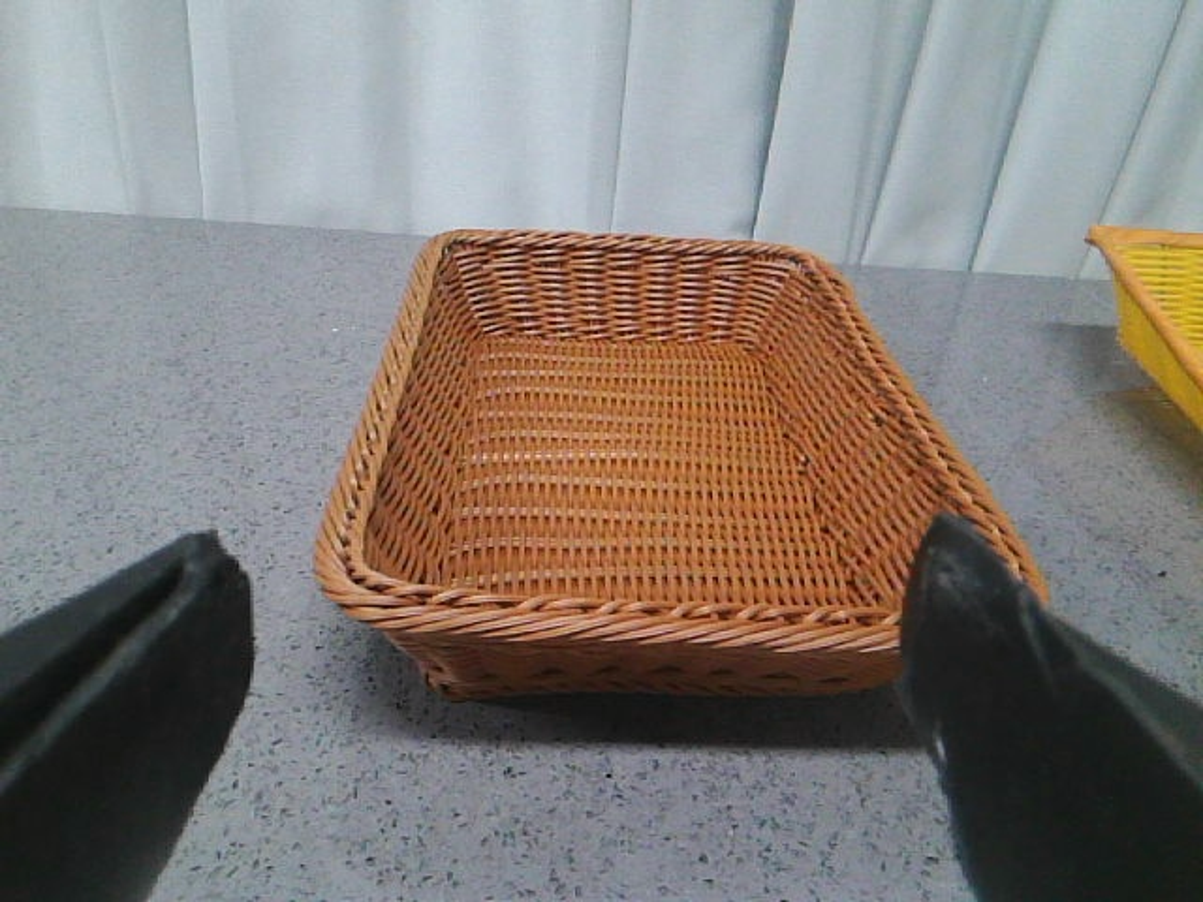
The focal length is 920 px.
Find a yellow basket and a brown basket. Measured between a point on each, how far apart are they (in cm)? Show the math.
Yellow basket: pixel (1155, 264), depth ≈ 59.8 cm
Brown basket: pixel (645, 465), depth ≈ 45.1 cm
Difference in the image plane ≈ 35.5 cm
Depth difference = 59.8 - 45.1 = 14.7 cm
Total distance = sqrt(difference in the image plane^2 + depth difference^2) = sqrt(35.5^2 + 14.7^2) = 38.4 cm
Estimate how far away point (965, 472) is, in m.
0.363
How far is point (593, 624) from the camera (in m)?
0.273
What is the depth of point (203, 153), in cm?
68.9
